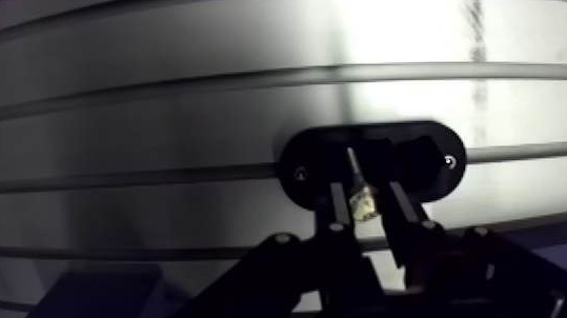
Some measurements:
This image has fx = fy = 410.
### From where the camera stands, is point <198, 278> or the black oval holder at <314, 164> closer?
The black oval holder at <314, 164>

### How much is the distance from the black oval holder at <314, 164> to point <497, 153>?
4.5 inches

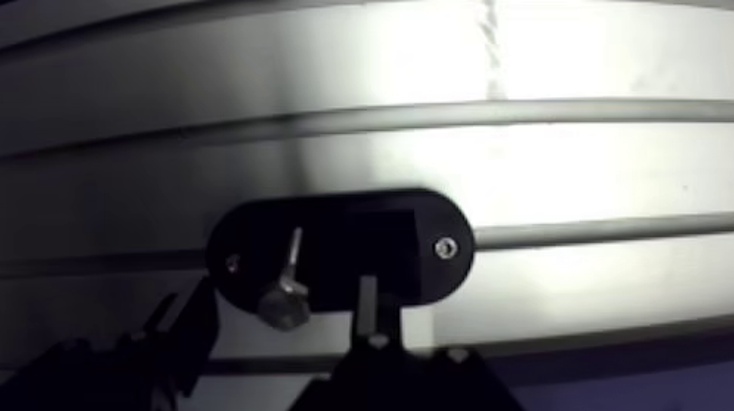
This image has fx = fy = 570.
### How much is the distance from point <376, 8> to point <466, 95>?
1.9 inches

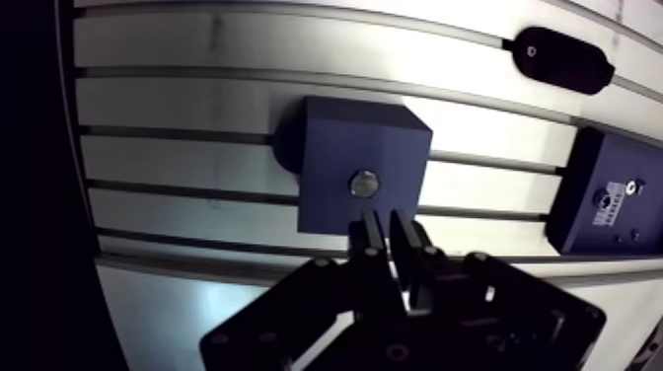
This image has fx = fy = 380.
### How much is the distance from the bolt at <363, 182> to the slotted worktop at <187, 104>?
5.8 inches

